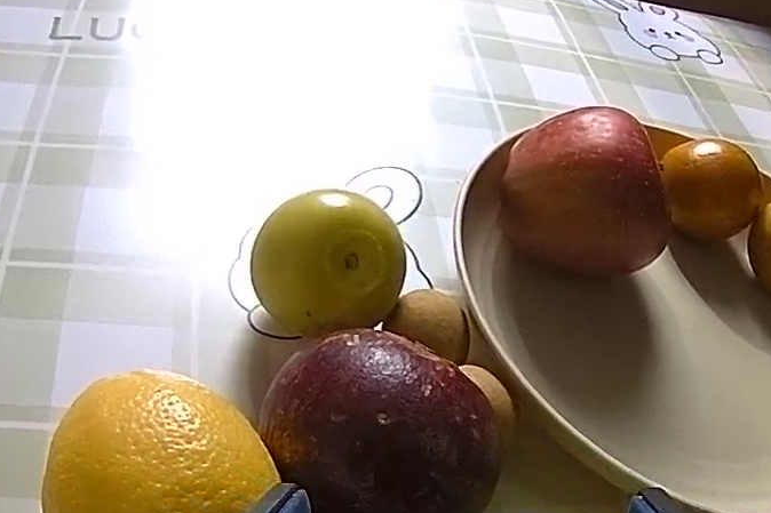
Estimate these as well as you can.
The red apple at (581, 183) width, in mm?
57 mm

